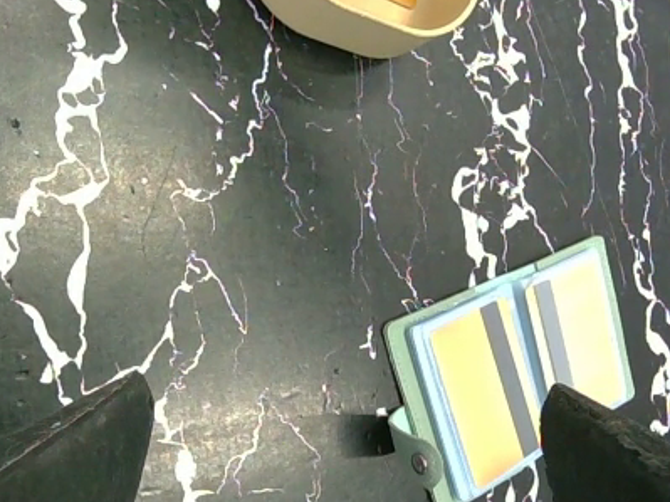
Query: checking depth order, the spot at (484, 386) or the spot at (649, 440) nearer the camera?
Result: The spot at (649, 440)
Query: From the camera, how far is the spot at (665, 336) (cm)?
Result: 42 cm
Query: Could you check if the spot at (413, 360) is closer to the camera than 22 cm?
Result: No
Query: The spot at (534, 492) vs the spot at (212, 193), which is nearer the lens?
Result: The spot at (212, 193)
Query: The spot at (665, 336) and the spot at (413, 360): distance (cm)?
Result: 20 cm
